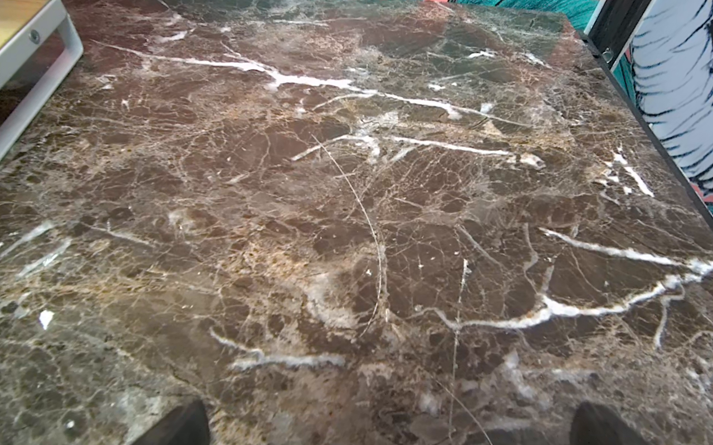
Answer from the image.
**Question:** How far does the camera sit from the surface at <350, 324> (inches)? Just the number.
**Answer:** 7.0

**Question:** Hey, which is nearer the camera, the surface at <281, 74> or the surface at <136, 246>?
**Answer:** surface at <136, 246>

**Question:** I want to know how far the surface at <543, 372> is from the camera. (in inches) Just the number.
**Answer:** 6.6

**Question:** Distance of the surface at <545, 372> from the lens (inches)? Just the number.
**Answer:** 6.6

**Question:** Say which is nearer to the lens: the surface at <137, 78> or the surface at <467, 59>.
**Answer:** surface at <137, 78>

